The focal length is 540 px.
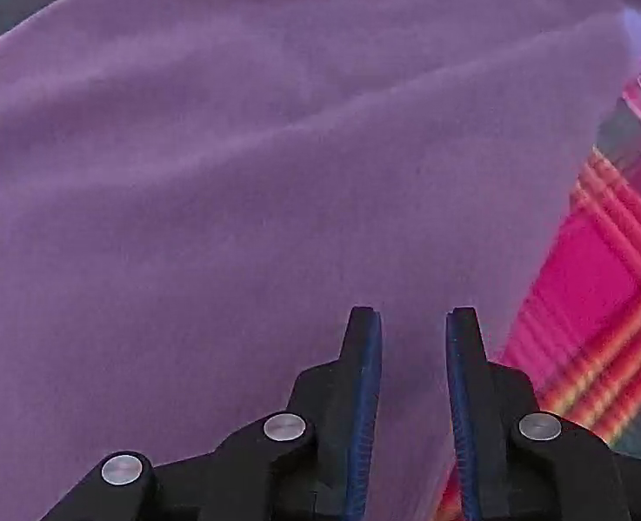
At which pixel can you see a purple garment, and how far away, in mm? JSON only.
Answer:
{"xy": [179, 178], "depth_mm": 148}

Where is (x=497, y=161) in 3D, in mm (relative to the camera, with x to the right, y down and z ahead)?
(57, -32, 166)

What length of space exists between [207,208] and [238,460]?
0.282 feet

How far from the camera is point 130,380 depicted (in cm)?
13.2

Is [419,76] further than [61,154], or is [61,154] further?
[419,76]

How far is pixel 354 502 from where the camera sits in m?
0.07

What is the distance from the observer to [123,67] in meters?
0.15

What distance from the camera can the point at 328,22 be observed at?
6.84 inches

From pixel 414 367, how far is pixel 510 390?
0.06 m

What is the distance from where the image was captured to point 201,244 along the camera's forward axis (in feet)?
0.47

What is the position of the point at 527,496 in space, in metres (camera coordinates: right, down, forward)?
(0.028, 0.035, 0.068)

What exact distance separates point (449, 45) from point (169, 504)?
16.9cm

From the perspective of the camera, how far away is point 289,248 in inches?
5.85

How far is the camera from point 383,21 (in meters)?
0.18

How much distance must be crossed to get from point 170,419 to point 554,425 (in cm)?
9.4

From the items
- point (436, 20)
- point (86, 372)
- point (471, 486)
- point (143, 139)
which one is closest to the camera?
point (471, 486)

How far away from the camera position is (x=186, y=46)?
6.30 inches

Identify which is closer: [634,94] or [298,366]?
[298,366]
